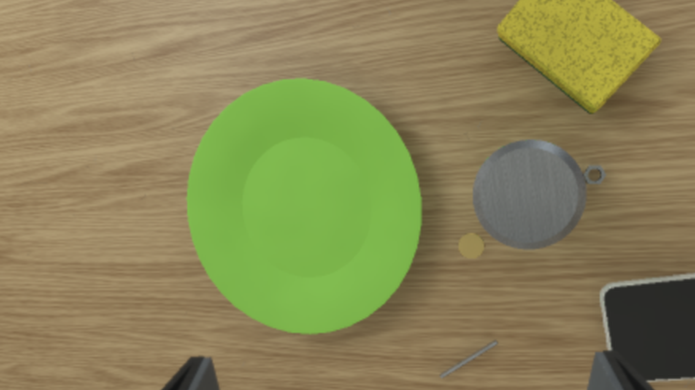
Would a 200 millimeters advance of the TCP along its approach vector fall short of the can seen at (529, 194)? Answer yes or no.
no
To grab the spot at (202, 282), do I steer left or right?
left
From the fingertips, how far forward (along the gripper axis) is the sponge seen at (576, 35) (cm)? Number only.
24.8
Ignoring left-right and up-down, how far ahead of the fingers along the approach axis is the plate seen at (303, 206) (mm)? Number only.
274
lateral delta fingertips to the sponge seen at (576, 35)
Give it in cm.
11.6 right
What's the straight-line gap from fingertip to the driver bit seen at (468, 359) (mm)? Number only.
274
